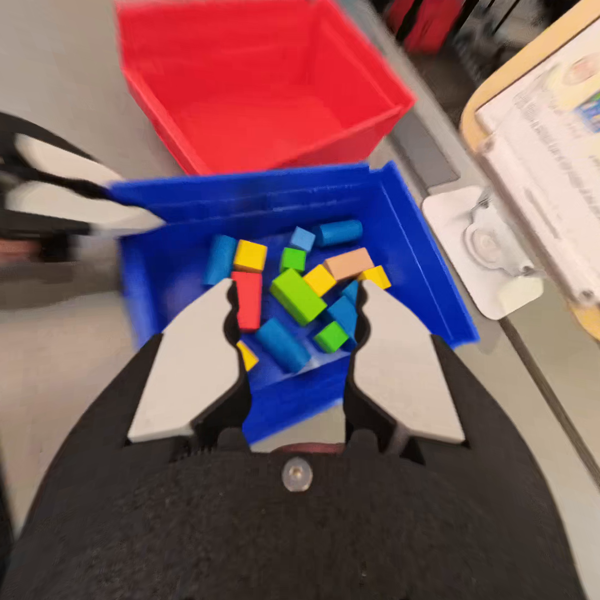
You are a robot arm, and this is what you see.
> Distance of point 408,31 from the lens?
71.5 in
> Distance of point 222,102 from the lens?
14.6 in
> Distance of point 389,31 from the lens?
75.5 in
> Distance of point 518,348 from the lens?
15.2 in
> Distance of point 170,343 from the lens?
3.3 in
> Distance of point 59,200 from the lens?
6.9 in
